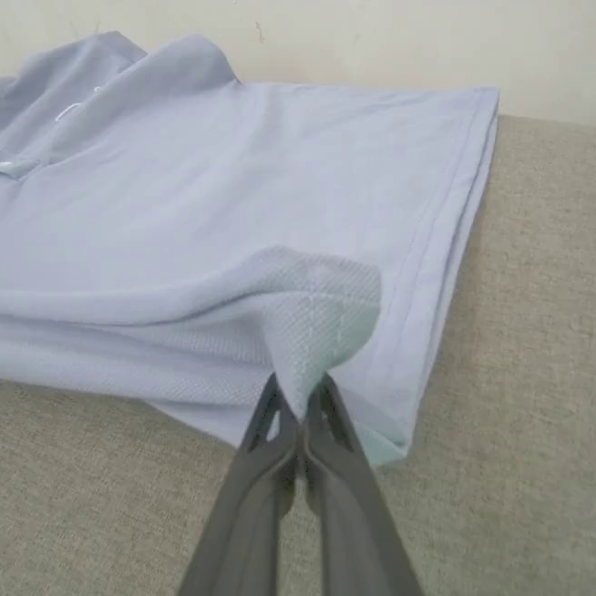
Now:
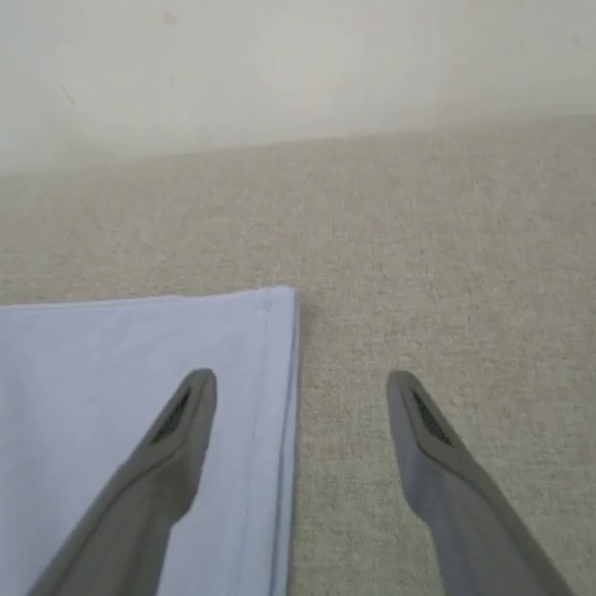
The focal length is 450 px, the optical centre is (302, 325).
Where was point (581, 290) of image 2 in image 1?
out of view
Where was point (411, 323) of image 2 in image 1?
[545, 260]
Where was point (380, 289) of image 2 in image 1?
[522, 229]
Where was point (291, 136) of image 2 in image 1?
hidden
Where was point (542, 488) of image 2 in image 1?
out of view
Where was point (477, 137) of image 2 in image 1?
out of view
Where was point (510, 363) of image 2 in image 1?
out of view
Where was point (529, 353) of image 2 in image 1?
out of view
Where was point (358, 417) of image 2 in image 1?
[483, 316]
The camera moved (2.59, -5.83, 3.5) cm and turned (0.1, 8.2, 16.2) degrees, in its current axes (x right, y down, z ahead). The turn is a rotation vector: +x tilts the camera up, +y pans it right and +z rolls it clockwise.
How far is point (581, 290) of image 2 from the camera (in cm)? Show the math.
Match in image 1: out of view, so can't triangulate
Depth ≈ 19.9 cm
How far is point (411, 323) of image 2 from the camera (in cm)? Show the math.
Match in image 1: (545, 260)
Lens distortion: small
With the camera's turn undone = (545, 260) rotated by (-0.1, -8.2, -16.2) degrees = (443, 212)
Parallax in y = 212 − 323 = -111 px
Pixels from centre = 212 − 325 = -113 px
Depth = (focal length × move down − pixels from centre × move ahead) / parallax = (450 × (-5.83) − (-113) × 3.5) / (-111) = (-2623.5 − (-395.5)) / (-111) = -2228 / (-111) = 20.1 cm
